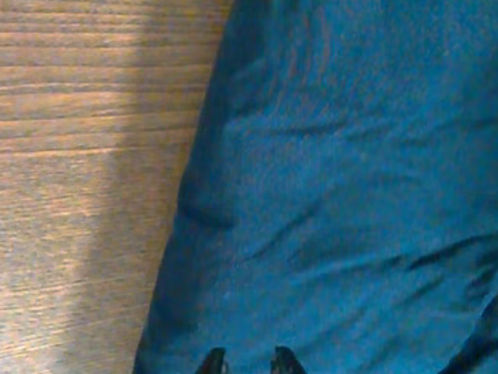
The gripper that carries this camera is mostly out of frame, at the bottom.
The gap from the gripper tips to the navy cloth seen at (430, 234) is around 14 cm.
